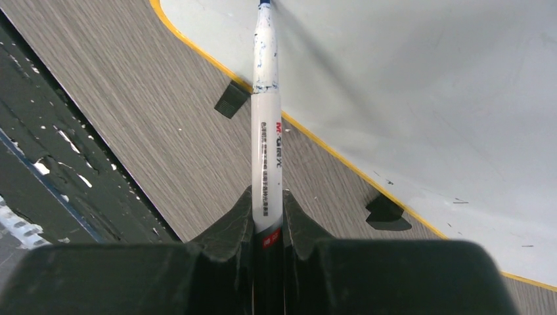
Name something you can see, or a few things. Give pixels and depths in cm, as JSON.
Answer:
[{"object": "marker", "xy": [266, 131], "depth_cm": 9.2}]

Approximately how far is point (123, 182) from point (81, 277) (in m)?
0.220

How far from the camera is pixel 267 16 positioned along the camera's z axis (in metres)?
0.093

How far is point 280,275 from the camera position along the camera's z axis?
0.317 ft

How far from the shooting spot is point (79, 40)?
0.599 feet

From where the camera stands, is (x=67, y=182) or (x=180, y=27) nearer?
(x=180, y=27)

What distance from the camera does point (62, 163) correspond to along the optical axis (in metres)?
0.220

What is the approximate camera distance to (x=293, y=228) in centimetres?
9.3

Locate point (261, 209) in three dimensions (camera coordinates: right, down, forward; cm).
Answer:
(-0.4, 1.6, 9.5)

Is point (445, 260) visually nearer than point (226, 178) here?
Yes

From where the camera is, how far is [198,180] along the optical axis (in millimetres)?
224

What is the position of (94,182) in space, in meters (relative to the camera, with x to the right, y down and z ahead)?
(-0.145, 0.017, 0.227)

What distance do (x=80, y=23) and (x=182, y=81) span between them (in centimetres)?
7.1

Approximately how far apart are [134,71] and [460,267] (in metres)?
0.209

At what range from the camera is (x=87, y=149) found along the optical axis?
0.216 metres

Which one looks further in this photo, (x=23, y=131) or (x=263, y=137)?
(x=23, y=131)

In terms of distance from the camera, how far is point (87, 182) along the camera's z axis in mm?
227

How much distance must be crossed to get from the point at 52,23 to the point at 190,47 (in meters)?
0.088
